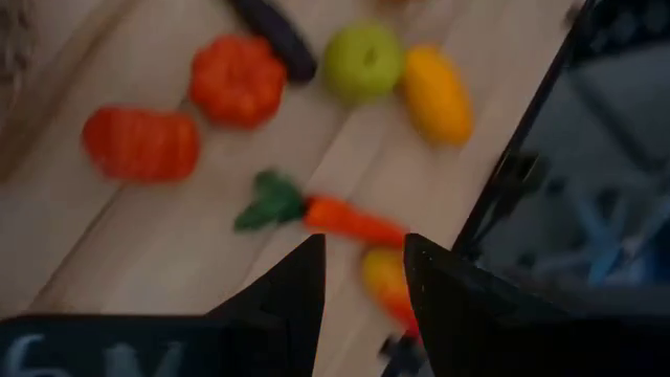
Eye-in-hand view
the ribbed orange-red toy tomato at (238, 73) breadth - 7.2 centimetres
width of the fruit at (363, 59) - 7.5 centimetres
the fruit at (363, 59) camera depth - 30.0 centimetres
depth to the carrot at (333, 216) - 32.4 centimetres
